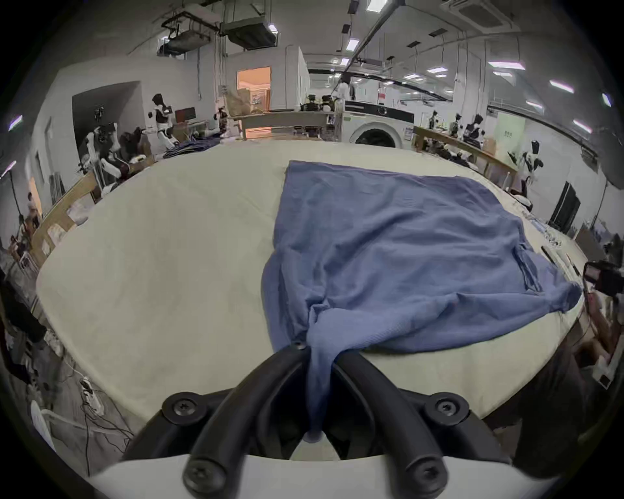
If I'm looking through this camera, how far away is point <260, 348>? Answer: Maybe 12.6 cm.
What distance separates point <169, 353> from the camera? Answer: It's about 10.9 cm away.
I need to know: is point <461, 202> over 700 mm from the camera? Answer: No.
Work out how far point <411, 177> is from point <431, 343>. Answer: roughly 42.3 cm
